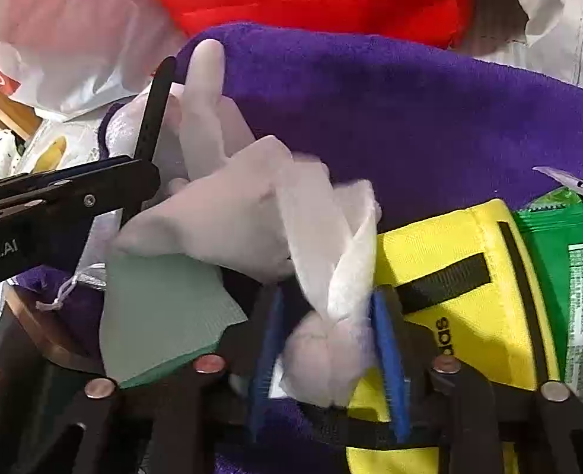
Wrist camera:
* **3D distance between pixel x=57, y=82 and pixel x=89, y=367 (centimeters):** 25.0
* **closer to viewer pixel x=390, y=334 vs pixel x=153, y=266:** pixel x=390, y=334
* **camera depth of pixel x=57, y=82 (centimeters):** 25.6
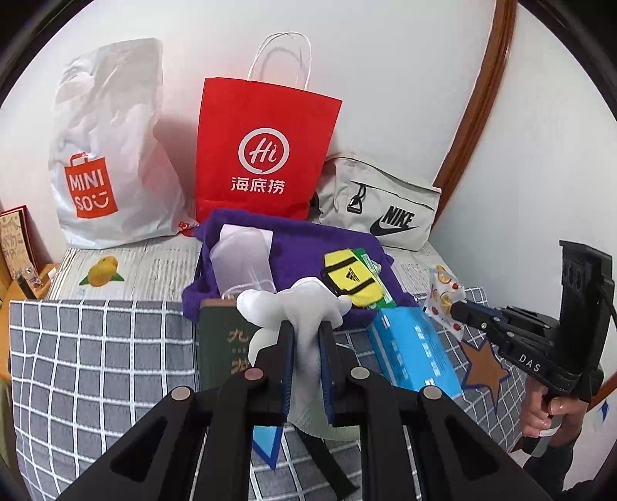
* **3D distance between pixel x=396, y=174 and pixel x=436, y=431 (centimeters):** 53.6
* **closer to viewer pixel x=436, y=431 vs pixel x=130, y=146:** pixel x=436, y=431
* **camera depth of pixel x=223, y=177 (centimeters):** 37.4
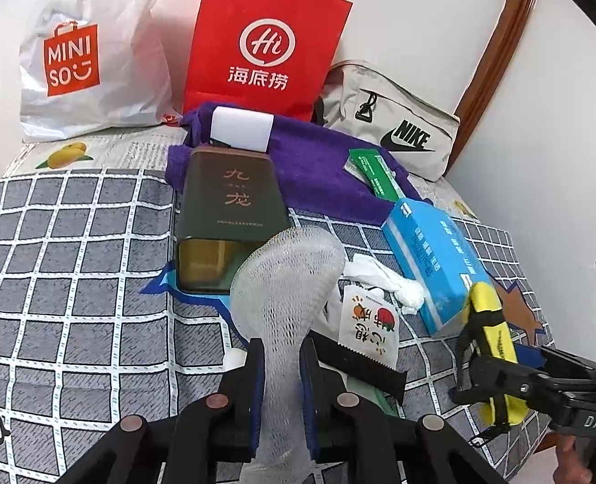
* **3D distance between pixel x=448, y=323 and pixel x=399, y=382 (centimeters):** 9.1
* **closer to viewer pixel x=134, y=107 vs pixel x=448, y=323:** pixel x=448, y=323
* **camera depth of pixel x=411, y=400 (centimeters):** 19.1
